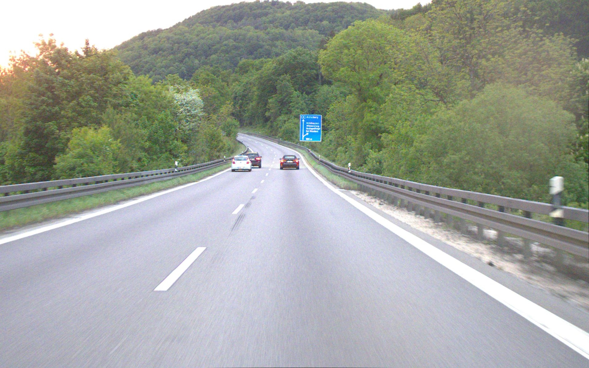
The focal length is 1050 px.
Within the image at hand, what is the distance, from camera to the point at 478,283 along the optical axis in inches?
533

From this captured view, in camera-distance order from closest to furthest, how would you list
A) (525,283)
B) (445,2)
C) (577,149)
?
1. (525,283)
2. (577,149)
3. (445,2)

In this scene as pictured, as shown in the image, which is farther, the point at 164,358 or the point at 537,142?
the point at 537,142

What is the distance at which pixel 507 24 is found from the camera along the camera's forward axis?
77.1m

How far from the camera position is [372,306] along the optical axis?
11242 mm

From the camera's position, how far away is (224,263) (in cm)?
1579

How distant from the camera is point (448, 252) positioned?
706 inches

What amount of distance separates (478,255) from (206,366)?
10190mm

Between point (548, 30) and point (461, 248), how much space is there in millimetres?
59989

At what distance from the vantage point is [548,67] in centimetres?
7484

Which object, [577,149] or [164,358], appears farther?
[577,149]

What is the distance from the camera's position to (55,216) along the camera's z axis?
26405mm

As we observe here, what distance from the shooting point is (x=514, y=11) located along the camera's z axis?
253 feet

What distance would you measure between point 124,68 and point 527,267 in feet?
198

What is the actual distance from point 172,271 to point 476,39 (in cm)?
6591

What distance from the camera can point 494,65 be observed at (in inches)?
2900

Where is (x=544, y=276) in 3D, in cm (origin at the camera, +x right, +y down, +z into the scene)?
(350, 132, 1456)

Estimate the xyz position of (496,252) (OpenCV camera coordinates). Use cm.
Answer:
(355, 125, 1826)

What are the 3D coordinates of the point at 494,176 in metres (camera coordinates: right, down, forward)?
(11.72, -0.21, 60.86)

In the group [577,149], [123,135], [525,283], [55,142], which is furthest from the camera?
[55,142]

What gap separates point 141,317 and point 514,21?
232 feet

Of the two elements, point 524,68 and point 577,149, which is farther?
point 524,68

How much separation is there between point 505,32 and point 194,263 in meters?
66.2
